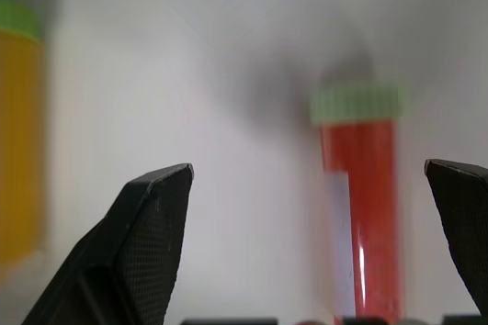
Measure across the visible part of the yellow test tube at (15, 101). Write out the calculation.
Real size ~ 10.2 cm
Endpoints: (15, 3), (15, 265)
Apparent size = 265 - 3 = 262 px
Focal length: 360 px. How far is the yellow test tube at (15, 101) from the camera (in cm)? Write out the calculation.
Distance = focal length * real size / apparent size = 360 * 10.2 / 262 = 14.0 cm
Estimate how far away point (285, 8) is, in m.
0.142
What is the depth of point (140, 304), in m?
0.067
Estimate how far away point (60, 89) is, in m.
0.148
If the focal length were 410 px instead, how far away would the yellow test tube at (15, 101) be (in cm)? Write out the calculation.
Distance = focal length * real size / apparent size = 410 * 10.2 / 262 = 16.0 cm
